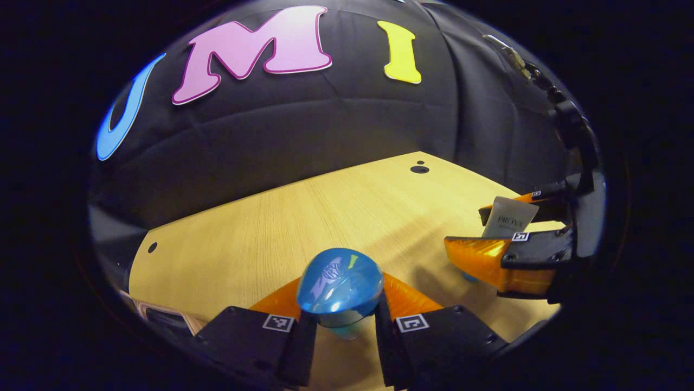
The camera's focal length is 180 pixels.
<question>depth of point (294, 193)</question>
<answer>38.9 cm from the camera.</answer>
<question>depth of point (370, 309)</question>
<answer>8.4 cm from the camera.</answer>
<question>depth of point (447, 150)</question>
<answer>65.2 cm from the camera.</answer>
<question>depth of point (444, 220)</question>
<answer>26.8 cm from the camera.</answer>
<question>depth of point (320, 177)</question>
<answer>45.3 cm from the camera.</answer>
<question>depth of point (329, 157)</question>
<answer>44.5 cm from the camera.</answer>
